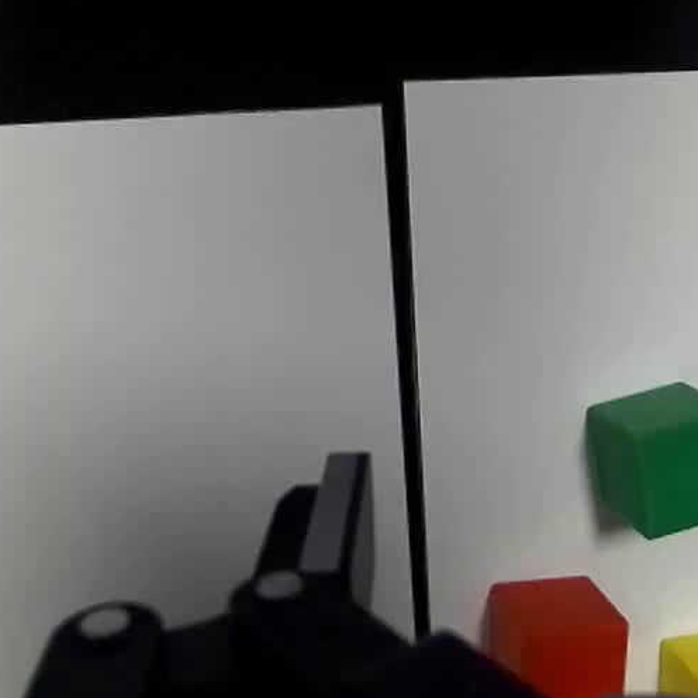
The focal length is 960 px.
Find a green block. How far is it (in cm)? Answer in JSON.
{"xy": [662, 434], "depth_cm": 40.8}
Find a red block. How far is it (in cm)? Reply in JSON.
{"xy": [556, 628], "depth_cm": 42.0}
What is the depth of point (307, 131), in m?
0.39
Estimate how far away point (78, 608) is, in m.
0.42
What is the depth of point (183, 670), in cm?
11.2
